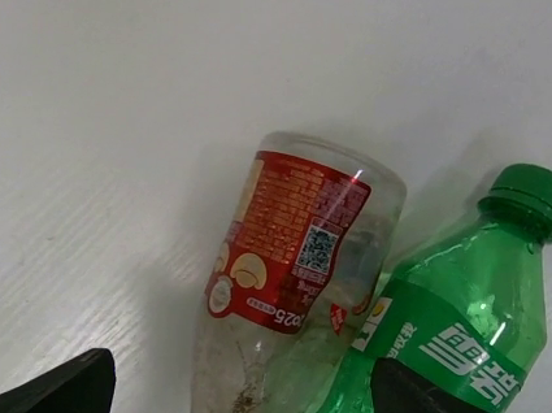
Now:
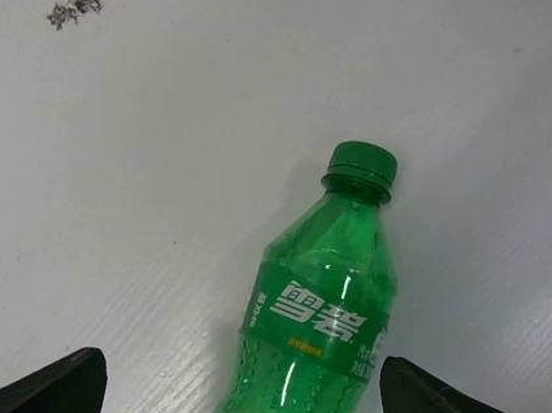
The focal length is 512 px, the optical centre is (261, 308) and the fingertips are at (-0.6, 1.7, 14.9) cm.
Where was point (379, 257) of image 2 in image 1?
[533, 302]
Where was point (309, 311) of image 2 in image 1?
[470, 364]
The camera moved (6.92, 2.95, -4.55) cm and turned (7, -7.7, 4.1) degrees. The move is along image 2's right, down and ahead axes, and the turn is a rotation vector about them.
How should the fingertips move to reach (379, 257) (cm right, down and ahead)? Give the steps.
Match in image 1: (533, 302)
Lens distortion: small
Without the rotation = (533, 302) rotated by (-7, 7.7, -4.1) degrees = (631, 343)
Disparity in x = 631 - 379 = 252 px
Pixels from centre = 631 - 261 = 370 px
Depth = (focal length * move right - pixels from centre * move ahead) / disparity = (512 * 6.92 - 370 * (-4.55)) / 252 = (3543.04 - (-1683.5)) / 252 = 5226.54 / 252 = 20.7 cm
Right of the camera = (x - centre x) * depth / focal length = (379 - 261) * 20.7 / 512 = 4.8 cm
Down from the camera = (y - centre y) * depth / focal length = (257 - 308) * 20.7 / 512 = -2.1 cm
Offset = (right, down, depth) - fingertips = (4.8, -2.1, 20.7) - (-0.6, 1.7, 14.9) = (5.4, -3.8, 5.8) cm
Between the fingers? no
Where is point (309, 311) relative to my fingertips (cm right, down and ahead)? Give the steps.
Match in image 1: (470, 364)
Lens distortion: small
Without the rotation = (470, 364) rotated by (-7, 7.7, -4.1) degrees = (567, 415)
Disparity in x = 567 - 309 = 258 px
Pixels from centre = 567 - 261 = 306 px
Depth = (focal length * move right - pixels from centre * move ahead) / disparity = (512 * 6.92 - 306 * (-4.55)) / 258 = (3543.04 - (-1392.3)) / 258 = 4935.34 / 258 = 19.1 cm
Right of the camera = (x - centre x) * depth / focal length = (309 - 261) * 19.1 / 512 = 1.8 cm
Down from the camera = (y - centre y) * depth / focal length = (311 - 308) * 19.1 / 512 = 0.1 cm
Offset = (right, down, depth) - fingertips = (1.8, 0.1, 19.1) - (-0.6, 1.7, 14.9) = (2.4, -1.6, 4.2) cm
Between the fingers? no
